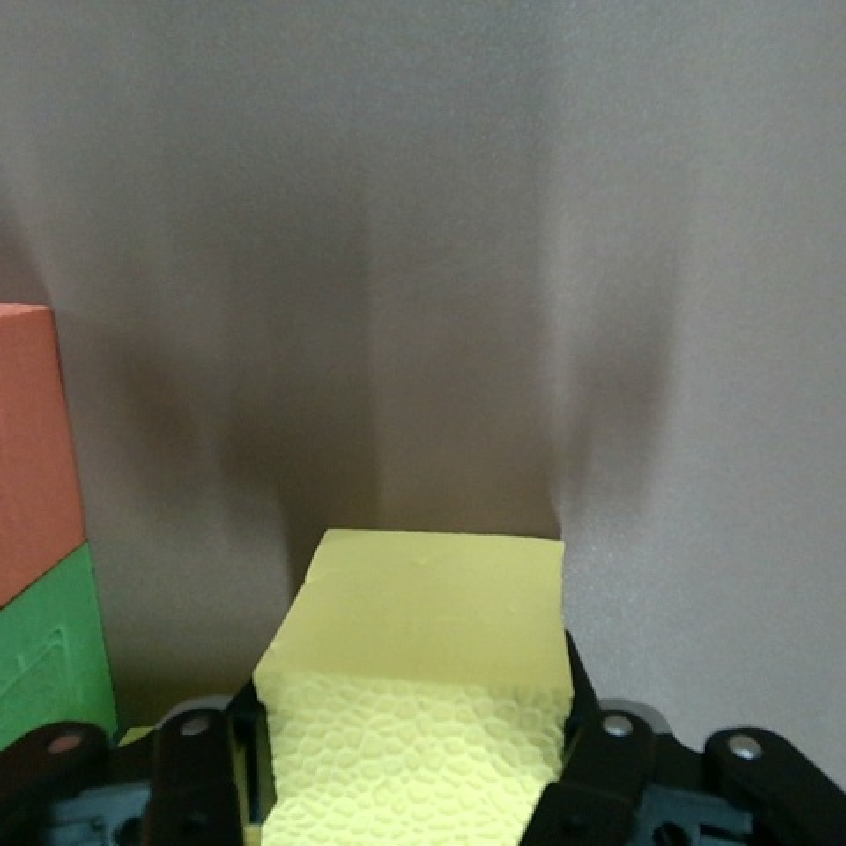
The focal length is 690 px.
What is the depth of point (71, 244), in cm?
15.6
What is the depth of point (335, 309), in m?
0.16
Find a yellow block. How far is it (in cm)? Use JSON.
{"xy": [413, 679], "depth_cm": 12.0}
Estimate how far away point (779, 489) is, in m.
0.17
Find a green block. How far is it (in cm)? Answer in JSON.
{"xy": [29, 670], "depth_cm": 15.5}
